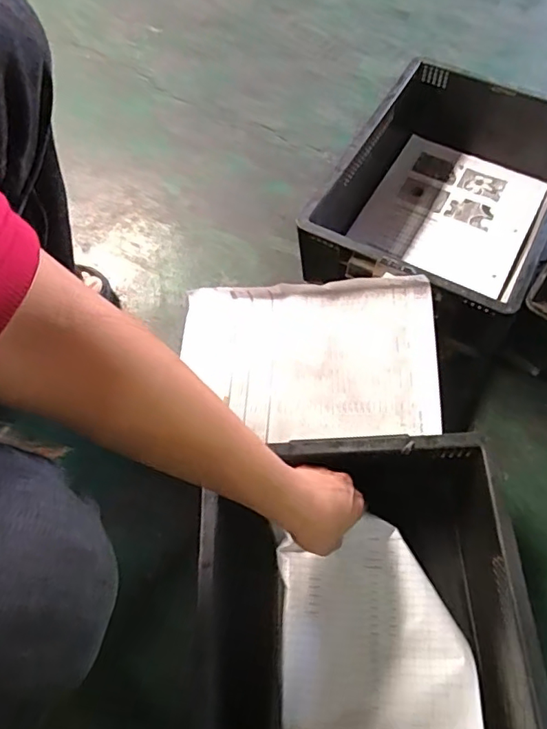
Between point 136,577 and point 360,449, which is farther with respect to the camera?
point 136,577

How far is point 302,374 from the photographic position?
0.598 meters

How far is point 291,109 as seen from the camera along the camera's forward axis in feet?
2.656

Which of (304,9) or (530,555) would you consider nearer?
(530,555)

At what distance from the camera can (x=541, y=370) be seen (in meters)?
0.578

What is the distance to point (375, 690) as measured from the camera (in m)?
0.441

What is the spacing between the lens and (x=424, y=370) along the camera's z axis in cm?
54.4

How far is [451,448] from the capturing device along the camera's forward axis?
0.449 m

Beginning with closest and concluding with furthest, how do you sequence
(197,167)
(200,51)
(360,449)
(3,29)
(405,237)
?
(3,29), (360,449), (405,237), (197,167), (200,51)

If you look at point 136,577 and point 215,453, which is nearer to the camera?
point 215,453

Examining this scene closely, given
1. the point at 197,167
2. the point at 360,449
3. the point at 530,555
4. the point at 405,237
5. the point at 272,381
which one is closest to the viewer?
the point at 360,449

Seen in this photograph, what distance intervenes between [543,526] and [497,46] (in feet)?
2.698

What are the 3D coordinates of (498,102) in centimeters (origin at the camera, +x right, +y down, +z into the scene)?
(30.2, -35.1, 67.2)

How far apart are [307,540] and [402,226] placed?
44.8 cm

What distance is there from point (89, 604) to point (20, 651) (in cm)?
3.2

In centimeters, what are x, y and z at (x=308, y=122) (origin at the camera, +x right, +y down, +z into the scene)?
(5.6, -36.9, 79.5)

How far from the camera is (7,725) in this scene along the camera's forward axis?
22.5 centimetres

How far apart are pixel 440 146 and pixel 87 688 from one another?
2.537ft

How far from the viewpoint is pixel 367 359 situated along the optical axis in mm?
570

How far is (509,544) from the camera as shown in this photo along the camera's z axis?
1.336 feet

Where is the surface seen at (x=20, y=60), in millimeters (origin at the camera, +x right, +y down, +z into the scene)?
(-148, -181, 323)

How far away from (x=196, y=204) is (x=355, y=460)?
0.423 metres

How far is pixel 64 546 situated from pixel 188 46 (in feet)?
2.991
